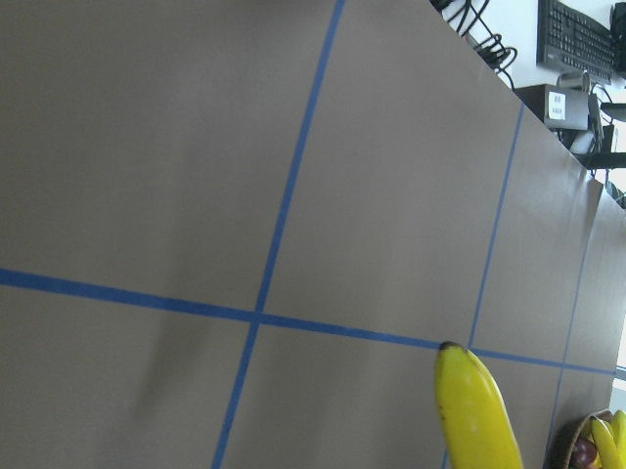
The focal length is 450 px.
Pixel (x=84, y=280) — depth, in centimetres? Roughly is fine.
About 31 cm
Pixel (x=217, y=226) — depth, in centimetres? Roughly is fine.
About 38 cm
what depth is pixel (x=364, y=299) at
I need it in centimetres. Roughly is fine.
About 50 cm
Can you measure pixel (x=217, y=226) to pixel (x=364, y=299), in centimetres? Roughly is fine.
About 20 cm
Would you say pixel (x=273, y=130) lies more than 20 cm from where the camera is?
Yes
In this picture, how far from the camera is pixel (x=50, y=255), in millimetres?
About 298 mm
